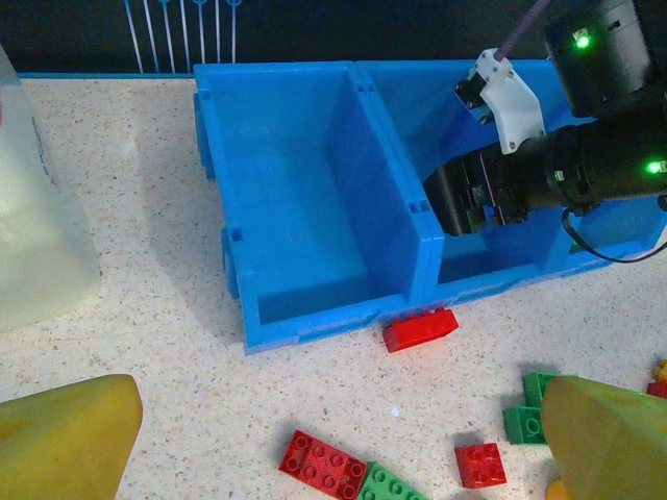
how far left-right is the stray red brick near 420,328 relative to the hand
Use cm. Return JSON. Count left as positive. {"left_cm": -7.4}
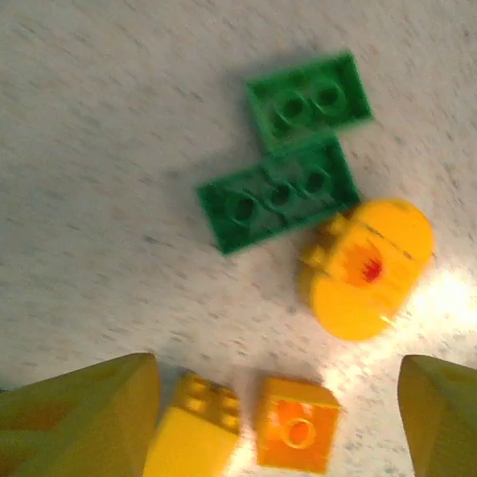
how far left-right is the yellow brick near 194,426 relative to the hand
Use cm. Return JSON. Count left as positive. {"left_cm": 3.2}
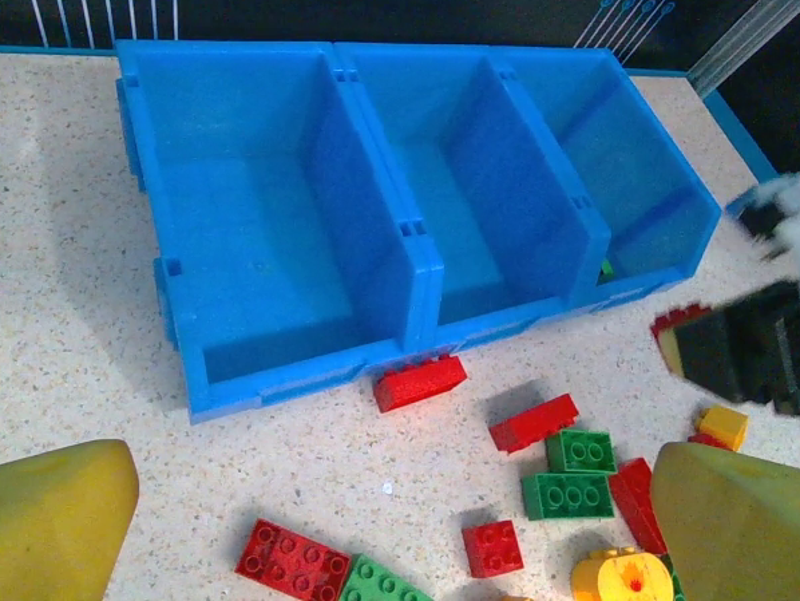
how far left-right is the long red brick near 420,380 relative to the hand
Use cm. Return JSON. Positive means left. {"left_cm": -2.1}
